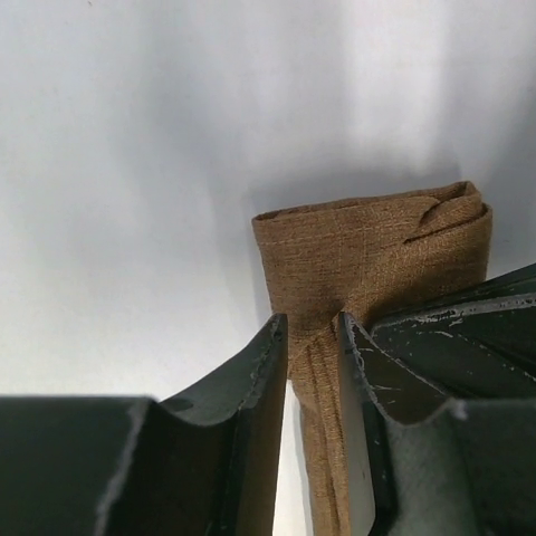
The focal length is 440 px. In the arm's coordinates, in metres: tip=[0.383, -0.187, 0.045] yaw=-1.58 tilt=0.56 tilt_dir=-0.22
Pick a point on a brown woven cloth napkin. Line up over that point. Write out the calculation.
Brown woven cloth napkin: pixel (363, 257)
Where the gripper would land: (304, 305)
Error right in the picture ≈ 0.021 m
Error up in the picture ≈ 0.018 m
Picture right, in the arm's axes = (cos(yaw), sin(yaw)) = (cos(-1.58), sin(-1.58)) = (-0.009, -1.000)
Picture up, in the arm's axes = (-sin(yaw), cos(yaw)) = (1.000, -0.009)
Move = error right × picture right + error up × picture up = 0.021 × (-0.009, -1.000) + 0.018 × (1.000, -0.009) = (0.018, -0.021) m
Target = tip + move = (0.383, -0.187) + (0.018, -0.021) = (0.401, -0.208) m
Distance to move = √(0.018² + (-0.021)²) = 0.028 m
Lined up before the move (within 0.02 m)? 0.028 ≥ 0.02, so no
